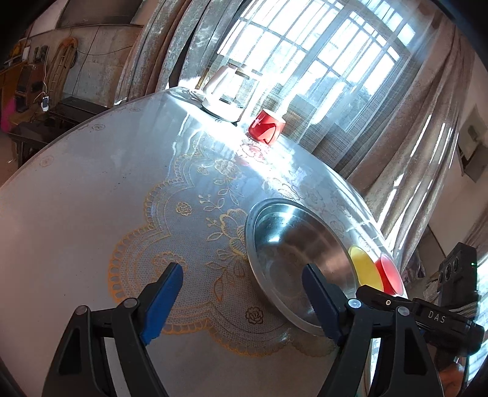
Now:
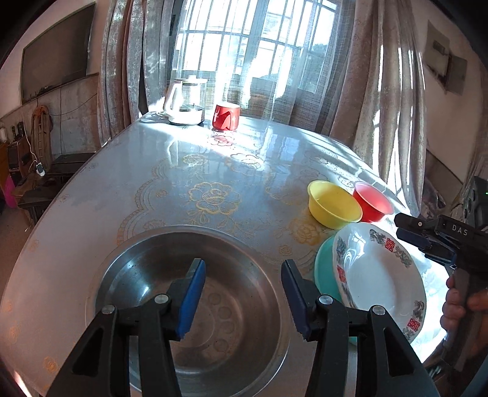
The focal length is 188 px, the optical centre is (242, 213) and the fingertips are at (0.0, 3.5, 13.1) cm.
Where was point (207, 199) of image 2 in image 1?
[242, 238]
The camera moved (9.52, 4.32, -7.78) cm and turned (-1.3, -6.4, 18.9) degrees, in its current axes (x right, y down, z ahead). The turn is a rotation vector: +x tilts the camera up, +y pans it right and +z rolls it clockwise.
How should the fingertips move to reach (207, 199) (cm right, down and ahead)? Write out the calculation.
In image 1: (242, 238)
Lens distortion: small
Without the rotation = (242, 238) rotated by (1.3, 6.4, -18.9) degrees = (270, 229)
Parallax in x = 270 − 207 = 63 px
Pixels from centre = 270 − 242 = 28 px
Depth = (focal length × move right − pixels from centre × move ahead) ÷ parallax = (188 × 9.52 − 28 × (-7.78)) ÷ 63 = (1789.76 − (-217.84)) ÷ 63 = 2007.6 ÷ 63 = 31.9 cm
Right of the camera = (x − centre x) × depth ÷ focal length = (207 − 242) × 31.9 ÷ 188 = -5.9 cm
Down from the camera = (y − centre y) × depth ÷ focal length = (199 − 213) × 31.9 ÷ 188 = -2.4 cm
Offset = (right, down, depth) − fingertips = (-5.9, -2.4, 31.9) − (0.0, 3.5, 13.1) = (-5.9, -5.9, 18.8) cm
Is that point where the fingertips would close? no
